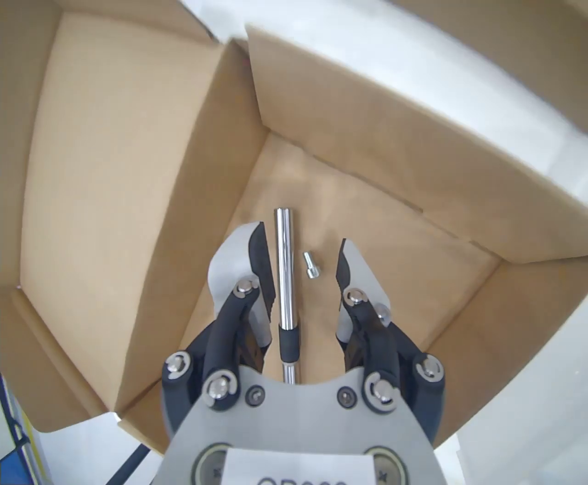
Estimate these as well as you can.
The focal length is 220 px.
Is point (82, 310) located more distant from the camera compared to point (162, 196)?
yep
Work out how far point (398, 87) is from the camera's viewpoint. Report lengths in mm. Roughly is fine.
148
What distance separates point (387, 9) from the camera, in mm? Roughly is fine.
135
